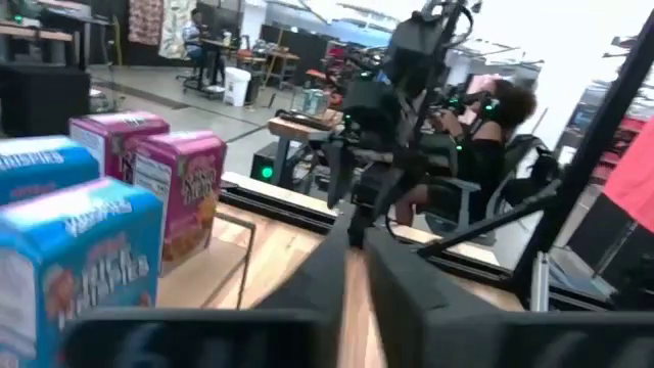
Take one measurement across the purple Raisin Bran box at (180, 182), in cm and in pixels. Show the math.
Physical span ≈ 12.7 cm
Opposite edges: (180, 132), (180, 263)
Apparent span = 263 − 132 = 131 px
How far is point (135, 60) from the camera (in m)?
4.92
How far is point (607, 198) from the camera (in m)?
2.97
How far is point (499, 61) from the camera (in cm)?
445.6
